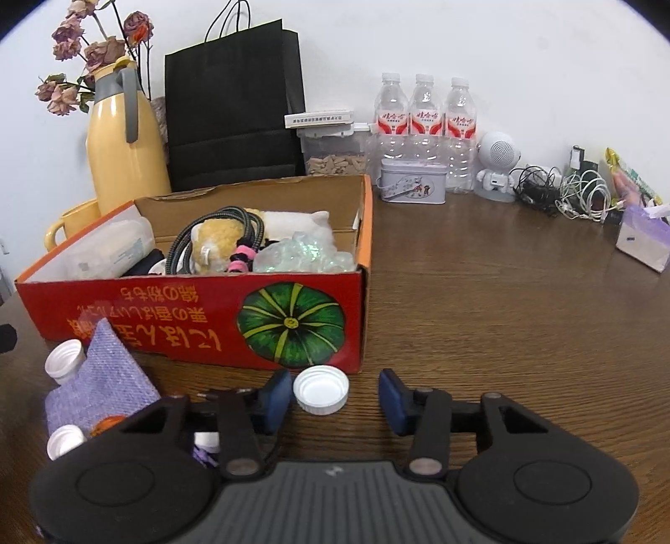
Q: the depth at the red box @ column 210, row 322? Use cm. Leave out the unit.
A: 16.7
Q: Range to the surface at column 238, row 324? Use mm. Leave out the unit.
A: 164
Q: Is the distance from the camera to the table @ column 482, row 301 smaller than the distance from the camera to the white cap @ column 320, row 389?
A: No
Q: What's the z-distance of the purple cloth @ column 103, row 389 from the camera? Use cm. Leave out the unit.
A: 16.2
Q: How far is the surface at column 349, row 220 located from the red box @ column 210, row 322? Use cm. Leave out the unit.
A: 23.5
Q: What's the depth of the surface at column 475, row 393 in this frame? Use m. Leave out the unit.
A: 0.163
